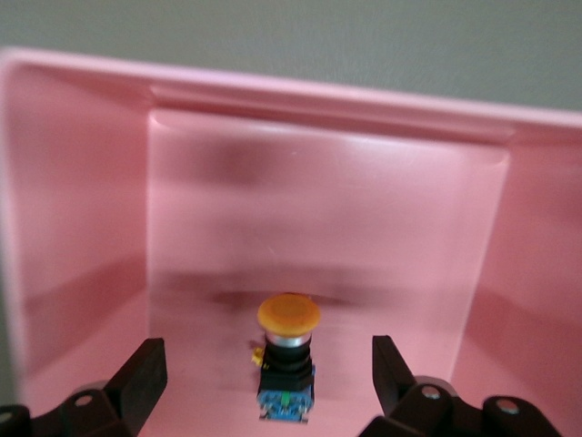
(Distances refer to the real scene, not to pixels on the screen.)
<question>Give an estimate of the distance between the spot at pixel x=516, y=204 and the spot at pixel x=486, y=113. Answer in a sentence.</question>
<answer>The actual distance between the spot at pixel x=516, y=204 and the spot at pixel x=486, y=113 is close to 8.5 cm.</answer>
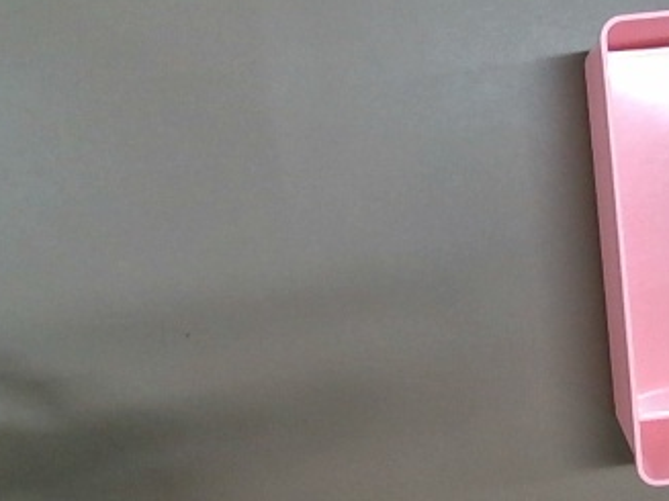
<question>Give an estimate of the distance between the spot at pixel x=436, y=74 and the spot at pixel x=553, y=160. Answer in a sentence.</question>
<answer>The actual distance between the spot at pixel x=436, y=74 and the spot at pixel x=553, y=160 is close to 11.3 cm.</answer>
